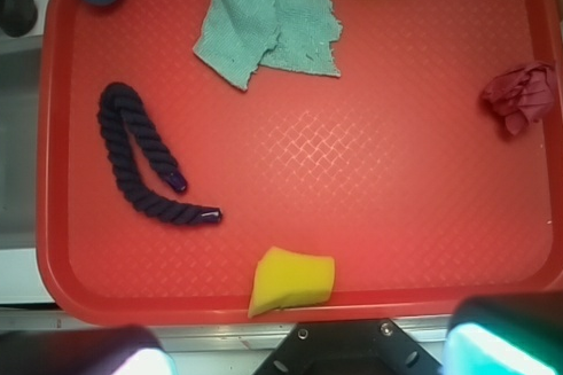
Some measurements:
Question: Compared to 2 cm, is the red paper wider?
a) No
b) Yes
Answer: b) Yes

